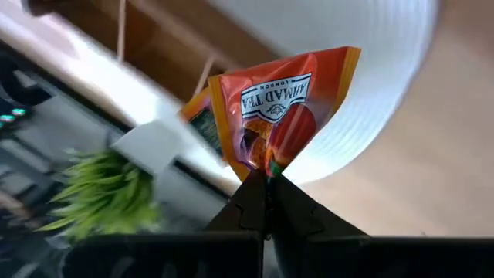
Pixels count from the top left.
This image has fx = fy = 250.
Planning a pinch grasp on the red-orange tea sachet: how wide is it?
around 3.4 cm
Estimate the physical length of the red-orange tea sachet from the picture.
around 5.0 cm
